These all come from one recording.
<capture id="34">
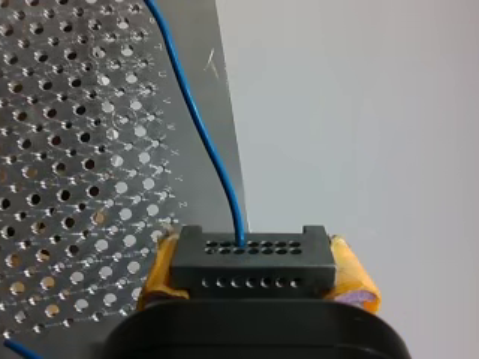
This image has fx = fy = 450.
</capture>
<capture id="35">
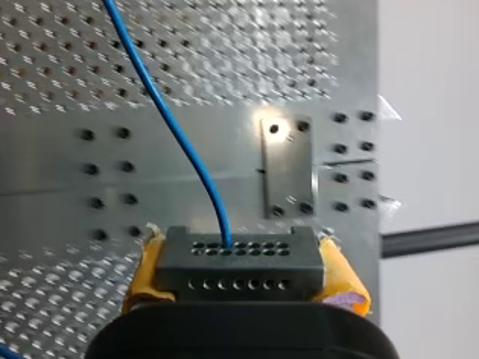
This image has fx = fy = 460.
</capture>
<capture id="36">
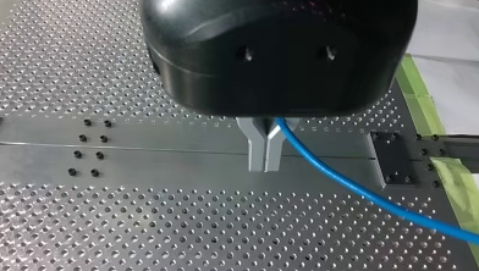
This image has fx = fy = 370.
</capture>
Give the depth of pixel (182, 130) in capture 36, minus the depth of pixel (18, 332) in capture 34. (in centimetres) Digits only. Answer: 26
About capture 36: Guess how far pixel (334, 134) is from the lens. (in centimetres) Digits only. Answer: 60
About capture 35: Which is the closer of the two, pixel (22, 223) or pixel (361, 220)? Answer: pixel (22, 223)
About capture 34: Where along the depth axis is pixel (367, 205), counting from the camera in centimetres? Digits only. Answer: 39
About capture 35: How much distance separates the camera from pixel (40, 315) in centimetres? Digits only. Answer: 41
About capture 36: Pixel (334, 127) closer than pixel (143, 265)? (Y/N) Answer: N
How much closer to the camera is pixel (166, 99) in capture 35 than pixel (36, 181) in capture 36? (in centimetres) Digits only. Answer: 9
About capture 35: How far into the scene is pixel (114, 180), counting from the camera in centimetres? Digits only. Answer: 41
